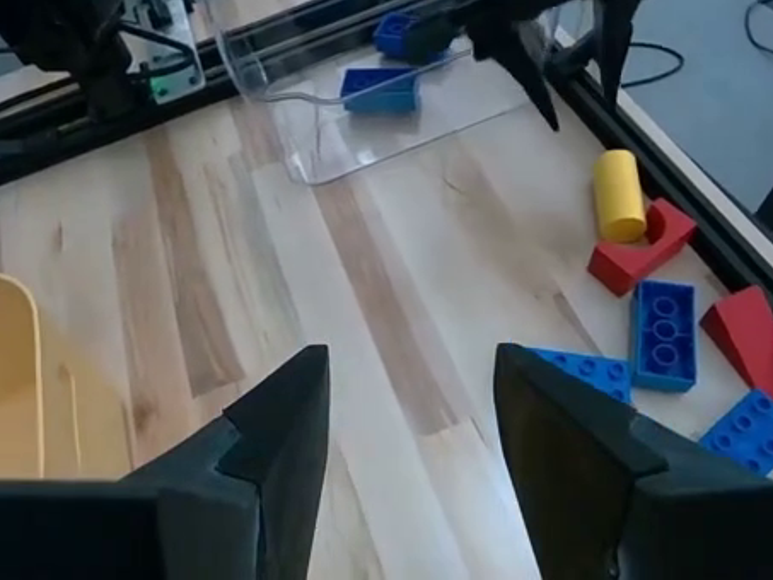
From the camera's viewpoint, on which side of the yellow block at x=618, y=195 is the blue block at x=755, y=435 not located: left or right? Answer in JSON. Answer: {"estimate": "left"}
After a left-right flip of the picture, where would the blue block at x=755, y=435 sit relative to the yellow block at x=618, y=195: right or left? Answer in JSON. Answer: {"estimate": "left"}
